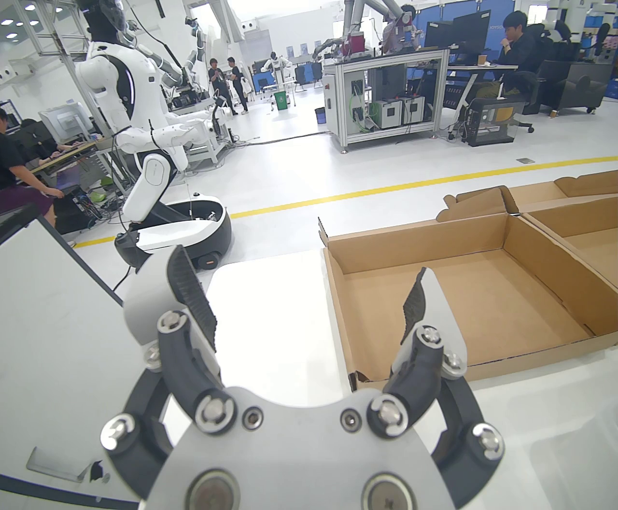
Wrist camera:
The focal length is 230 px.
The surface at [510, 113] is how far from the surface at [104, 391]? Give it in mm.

3662

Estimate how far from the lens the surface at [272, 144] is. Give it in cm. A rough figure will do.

356

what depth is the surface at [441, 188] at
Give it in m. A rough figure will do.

1.88

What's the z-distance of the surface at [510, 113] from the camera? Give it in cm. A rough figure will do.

225

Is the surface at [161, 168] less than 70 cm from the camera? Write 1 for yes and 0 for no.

0

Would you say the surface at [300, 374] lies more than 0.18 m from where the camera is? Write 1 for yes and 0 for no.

1

